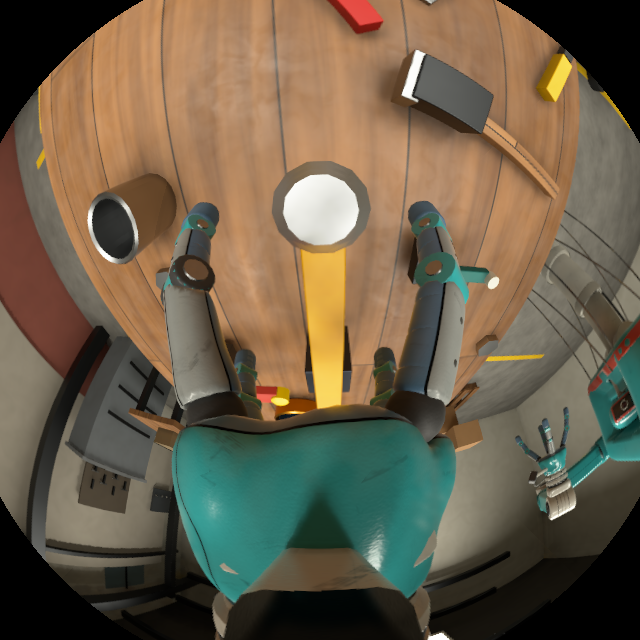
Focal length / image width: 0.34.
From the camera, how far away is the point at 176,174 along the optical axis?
19.4 centimetres

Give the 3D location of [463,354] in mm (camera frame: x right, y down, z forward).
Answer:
(348, 84, 452)

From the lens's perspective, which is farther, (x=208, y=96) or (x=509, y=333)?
(x=509, y=333)

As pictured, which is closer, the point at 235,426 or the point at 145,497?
the point at 235,426

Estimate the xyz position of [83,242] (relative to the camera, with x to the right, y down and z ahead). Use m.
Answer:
(-0.461, -0.151, 0.229)

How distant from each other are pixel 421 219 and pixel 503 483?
597.7cm

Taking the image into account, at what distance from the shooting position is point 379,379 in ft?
0.43

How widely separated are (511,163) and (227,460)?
386 mm

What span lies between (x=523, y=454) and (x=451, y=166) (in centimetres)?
646.9

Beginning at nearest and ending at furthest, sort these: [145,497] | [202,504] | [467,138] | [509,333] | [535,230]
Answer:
1. [202,504]
2. [467,138]
3. [535,230]
4. [509,333]
5. [145,497]

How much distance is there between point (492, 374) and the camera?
7.631 ft

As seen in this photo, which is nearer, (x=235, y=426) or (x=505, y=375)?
(x=235, y=426)

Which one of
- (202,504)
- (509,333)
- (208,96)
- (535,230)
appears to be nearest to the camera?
(202,504)

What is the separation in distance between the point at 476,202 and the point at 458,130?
0.348ft

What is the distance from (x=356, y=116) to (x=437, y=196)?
0.14m

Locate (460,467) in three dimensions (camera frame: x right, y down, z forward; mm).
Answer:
(2948, 3095, 3224)

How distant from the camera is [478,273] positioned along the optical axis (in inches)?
9.01

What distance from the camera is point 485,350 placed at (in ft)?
1.36

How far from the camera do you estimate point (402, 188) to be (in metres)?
0.22

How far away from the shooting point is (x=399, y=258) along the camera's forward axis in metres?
0.29

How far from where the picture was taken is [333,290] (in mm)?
145

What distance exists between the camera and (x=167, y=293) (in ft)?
0.17

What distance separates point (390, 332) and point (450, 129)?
0.34 meters
